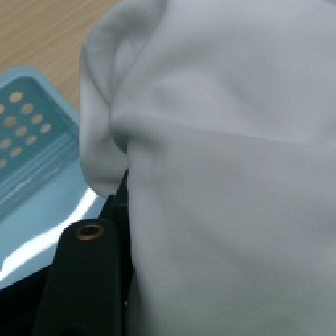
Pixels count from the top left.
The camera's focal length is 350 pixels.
### Between the surface at column 198, row 312 and the white cloth at column 251, row 176, what's the distance? Say it as you would aloud.
Three centimetres

### Between the surface at column 79, row 195 and the surface at column 264, row 335, what's the distance? Say it as you would aloud.
Twenty-five centimetres

### Between the surface at column 25, row 246 and the surface at column 315, row 79, what's the distance? Say it as you would aloud.
Twenty-eight centimetres

